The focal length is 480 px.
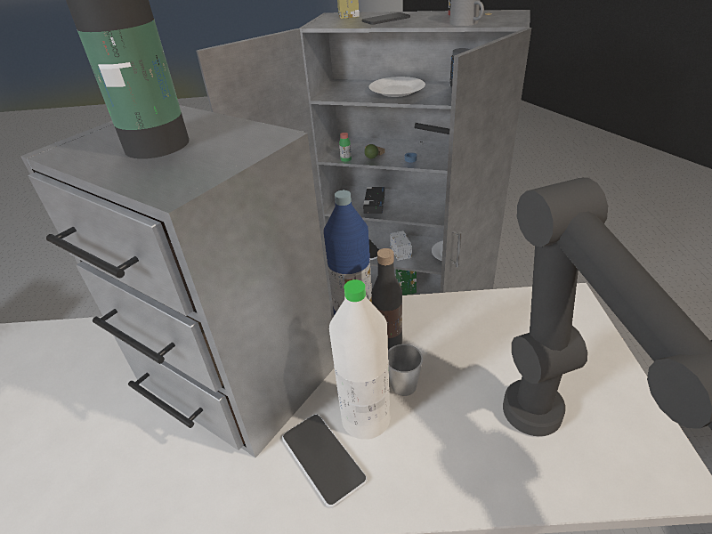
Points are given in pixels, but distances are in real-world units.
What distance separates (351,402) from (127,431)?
0.432m

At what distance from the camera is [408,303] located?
1096 mm

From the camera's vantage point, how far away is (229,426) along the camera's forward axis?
0.763 metres

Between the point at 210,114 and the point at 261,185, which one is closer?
the point at 261,185

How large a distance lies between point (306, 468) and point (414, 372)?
24.2 centimetres

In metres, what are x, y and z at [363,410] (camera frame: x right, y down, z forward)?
(0.012, 0.235, 0.777)

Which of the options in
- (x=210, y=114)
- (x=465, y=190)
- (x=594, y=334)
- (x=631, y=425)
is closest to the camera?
(x=210, y=114)

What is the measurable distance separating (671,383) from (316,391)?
1.934ft

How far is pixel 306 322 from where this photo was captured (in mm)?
817

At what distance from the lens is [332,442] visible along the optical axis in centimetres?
81.7

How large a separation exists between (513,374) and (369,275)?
1.121ft

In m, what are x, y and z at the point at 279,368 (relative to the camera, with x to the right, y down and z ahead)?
(-0.126, 0.168, 0.791)

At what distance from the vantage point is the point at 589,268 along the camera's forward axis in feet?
1.923

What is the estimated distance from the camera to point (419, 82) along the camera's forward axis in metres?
1.788

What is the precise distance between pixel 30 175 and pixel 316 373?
55.5 cm

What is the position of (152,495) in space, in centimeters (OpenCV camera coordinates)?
(-33.0, 37.1, 77.2)

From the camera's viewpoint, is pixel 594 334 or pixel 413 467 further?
pixel 594 334

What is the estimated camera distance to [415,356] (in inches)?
34.98

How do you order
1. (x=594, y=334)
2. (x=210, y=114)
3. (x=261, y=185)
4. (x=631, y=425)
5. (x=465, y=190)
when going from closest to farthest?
(x=261, y=185), (x=210, y=114), (x=631, y=425), (x=594, y=334), (x=465, y=190)

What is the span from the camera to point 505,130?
154.7 cm

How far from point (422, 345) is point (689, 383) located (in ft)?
1.770

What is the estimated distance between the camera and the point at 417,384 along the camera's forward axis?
0.914 metres
